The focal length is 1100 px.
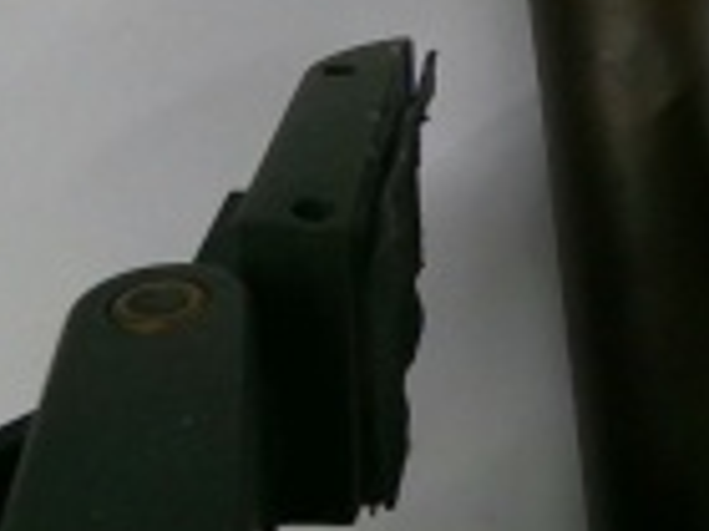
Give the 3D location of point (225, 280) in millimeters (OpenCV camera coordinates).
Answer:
(-8, 1, 78)

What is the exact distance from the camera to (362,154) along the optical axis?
8.5cm

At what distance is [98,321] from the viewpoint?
75 millimetres

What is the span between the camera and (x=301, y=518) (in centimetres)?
8.5

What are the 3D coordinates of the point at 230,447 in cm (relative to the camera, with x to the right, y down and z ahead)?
(-0.6, 1.0, 6.4)

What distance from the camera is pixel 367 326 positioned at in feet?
0.261

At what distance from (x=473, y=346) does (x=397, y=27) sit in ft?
0.122

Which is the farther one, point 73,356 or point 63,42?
point 63,42

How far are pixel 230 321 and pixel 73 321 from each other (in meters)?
0.010

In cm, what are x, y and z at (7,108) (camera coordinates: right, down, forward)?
(-4.1, -1.9, 13.8)

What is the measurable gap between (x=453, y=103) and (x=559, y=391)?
0.035m

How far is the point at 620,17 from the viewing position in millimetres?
93

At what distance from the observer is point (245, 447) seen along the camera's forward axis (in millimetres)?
65

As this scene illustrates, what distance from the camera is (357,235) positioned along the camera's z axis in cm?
7.8

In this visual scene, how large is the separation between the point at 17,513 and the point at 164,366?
0.041ft

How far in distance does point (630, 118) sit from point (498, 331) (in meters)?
0.039

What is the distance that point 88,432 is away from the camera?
0.066 meters

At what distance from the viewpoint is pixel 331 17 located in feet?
0.410
